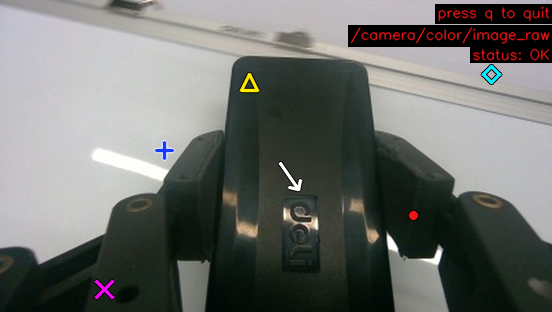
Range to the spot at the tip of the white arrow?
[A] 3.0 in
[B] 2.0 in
A
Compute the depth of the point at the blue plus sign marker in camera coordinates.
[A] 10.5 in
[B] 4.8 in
B
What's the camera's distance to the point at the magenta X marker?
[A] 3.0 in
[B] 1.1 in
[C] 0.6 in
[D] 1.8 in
D
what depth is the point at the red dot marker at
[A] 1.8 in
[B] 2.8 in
B
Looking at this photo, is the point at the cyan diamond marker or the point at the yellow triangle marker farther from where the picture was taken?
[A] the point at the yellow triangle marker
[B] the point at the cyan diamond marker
B
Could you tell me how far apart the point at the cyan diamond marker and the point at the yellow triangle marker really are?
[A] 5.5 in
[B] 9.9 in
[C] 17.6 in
A
